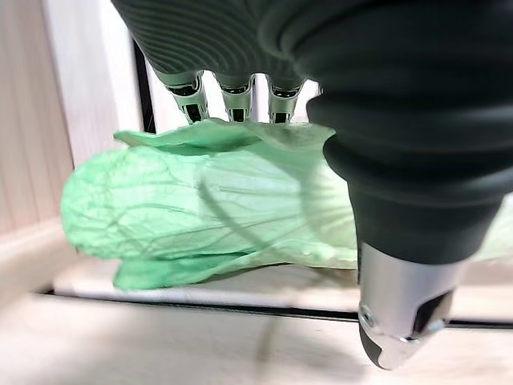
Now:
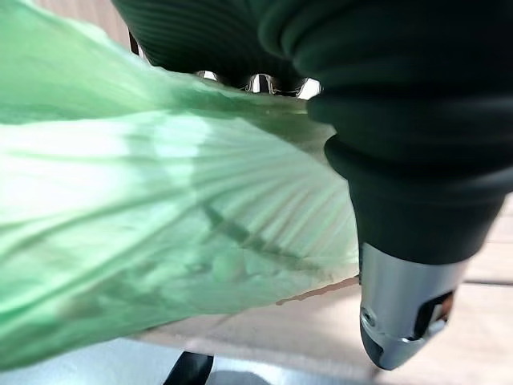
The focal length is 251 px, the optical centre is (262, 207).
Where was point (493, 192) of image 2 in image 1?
on the gripper
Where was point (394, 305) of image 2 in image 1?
on the gripper
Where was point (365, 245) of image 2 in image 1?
on the gripper
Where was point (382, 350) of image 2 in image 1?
on the gripper
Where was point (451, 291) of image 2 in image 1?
on the gripper
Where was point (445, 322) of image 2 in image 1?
on the gripper
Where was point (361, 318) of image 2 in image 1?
on the gripper
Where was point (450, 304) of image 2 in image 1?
on the gripper
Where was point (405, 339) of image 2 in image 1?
on the gripper
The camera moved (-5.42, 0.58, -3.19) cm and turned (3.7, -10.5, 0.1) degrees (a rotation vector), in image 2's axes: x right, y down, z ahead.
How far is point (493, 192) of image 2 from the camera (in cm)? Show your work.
In image 1: it moves with the camera, so can't triangulate
Estimated depth ≈ 4.5 cm
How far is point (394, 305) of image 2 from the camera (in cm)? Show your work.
In image 1: it moves with the camera, so can't triangulate
Estimated depth ≈ 6.7 cm
